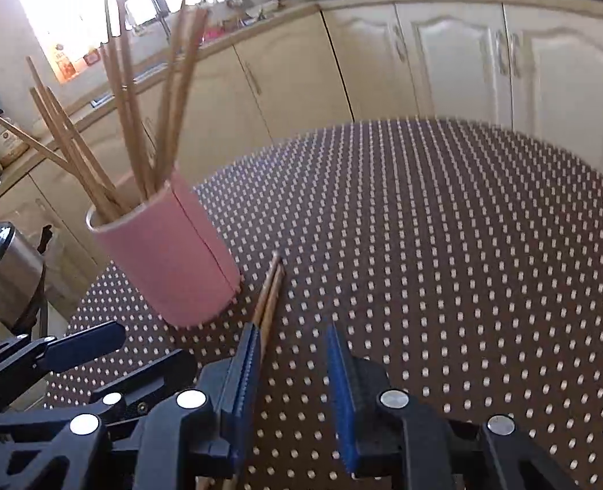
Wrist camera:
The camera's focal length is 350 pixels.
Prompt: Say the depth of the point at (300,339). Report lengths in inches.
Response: 9.5

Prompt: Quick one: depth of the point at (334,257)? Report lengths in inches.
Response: 11.4

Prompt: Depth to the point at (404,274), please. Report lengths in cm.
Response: 25.6

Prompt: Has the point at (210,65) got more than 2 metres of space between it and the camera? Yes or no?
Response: No.

